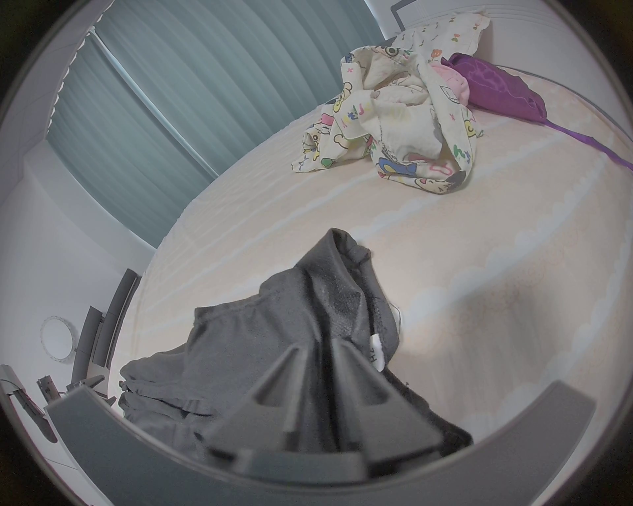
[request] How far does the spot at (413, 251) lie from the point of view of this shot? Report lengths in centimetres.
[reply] 11.2 centimetres.
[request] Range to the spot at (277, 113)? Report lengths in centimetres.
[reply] 108.2 centimetres.
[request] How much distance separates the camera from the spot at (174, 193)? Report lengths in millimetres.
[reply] 1393 millimetres.
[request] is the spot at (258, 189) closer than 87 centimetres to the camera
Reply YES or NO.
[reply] YES.
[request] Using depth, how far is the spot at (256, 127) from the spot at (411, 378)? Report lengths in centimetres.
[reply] 160.1 centimetres.
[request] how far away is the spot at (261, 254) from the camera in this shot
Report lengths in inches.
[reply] 7.9 inches.
